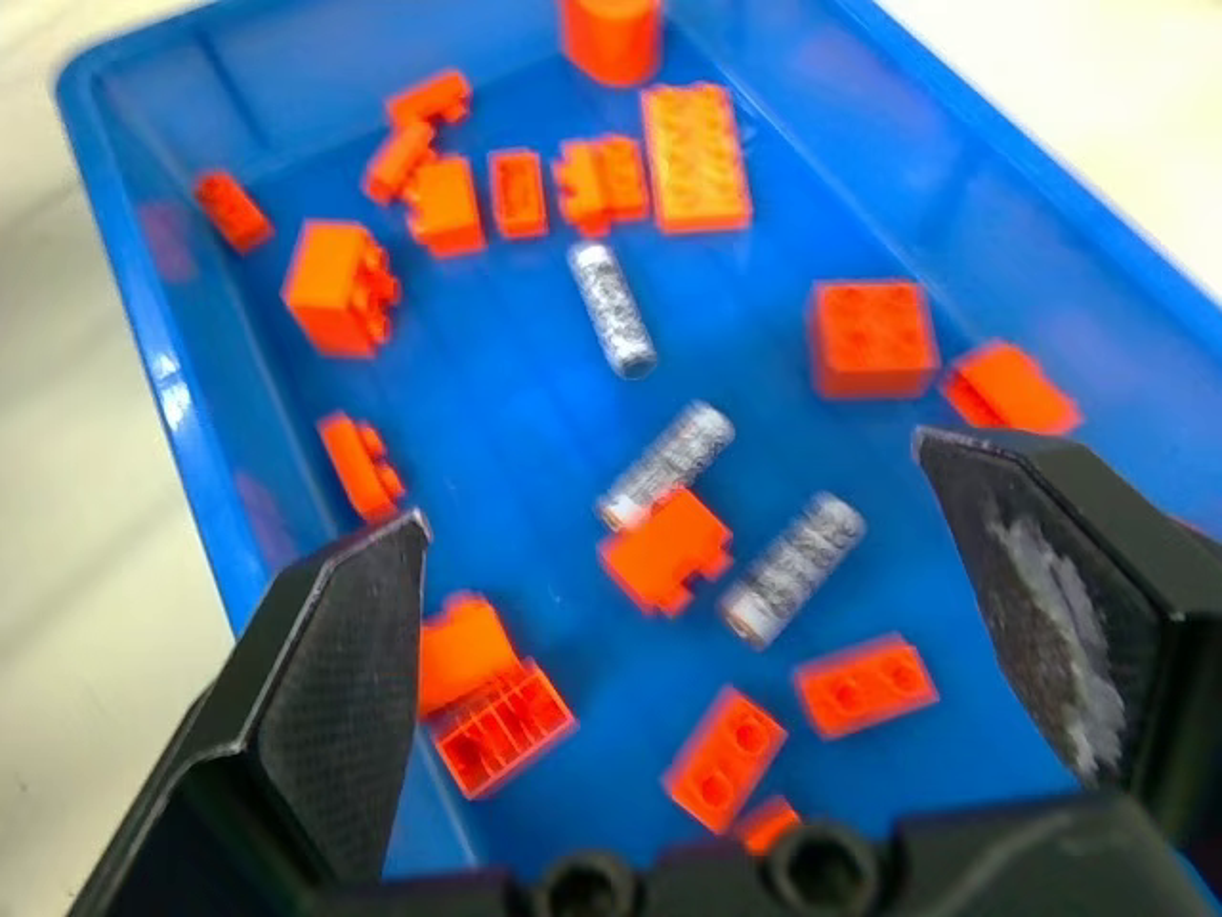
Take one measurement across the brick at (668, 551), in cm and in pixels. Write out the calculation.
Actual size: about 3.1 cm
Endpoints: (625, 593), (711, 511)
Size in the image = sqrt((711 - 625)^2 + (593 - 511)^2) = 119 px
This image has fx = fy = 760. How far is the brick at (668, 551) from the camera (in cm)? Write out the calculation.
Depth = focal length * actual size / size in the image = 760 * 3.1 / 119 = 19.8 cm
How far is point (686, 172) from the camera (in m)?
0.248
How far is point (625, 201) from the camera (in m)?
0.249
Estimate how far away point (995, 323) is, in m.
0.216
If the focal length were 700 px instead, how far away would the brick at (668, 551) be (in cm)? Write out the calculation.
Depth = focal length * actual size / size in the image = 700 * 3.1 / 119 = 18.2 cm
